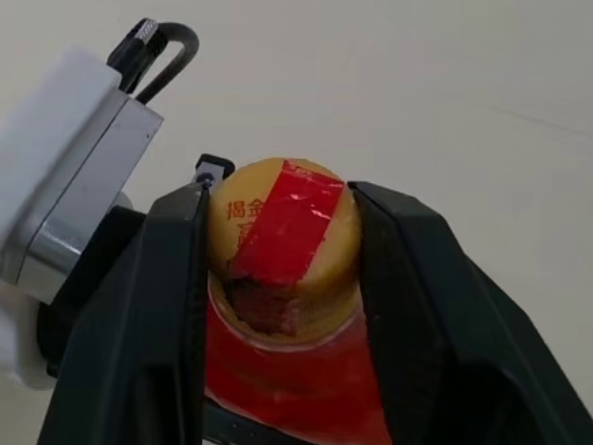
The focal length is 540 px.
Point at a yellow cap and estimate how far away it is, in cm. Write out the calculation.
Pixel: (282, 221)
Edge pixels: (284, 159), (284, 343)
Apparent size = 343 - 159 = 184 px
Physical size: about 3.2 cm
Distance = focal length * physical size / apparent size = 540 * 3.2 / 184 = 9.4 cm
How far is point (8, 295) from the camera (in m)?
0.141
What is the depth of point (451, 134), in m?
0.319
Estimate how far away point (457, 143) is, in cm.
31.4
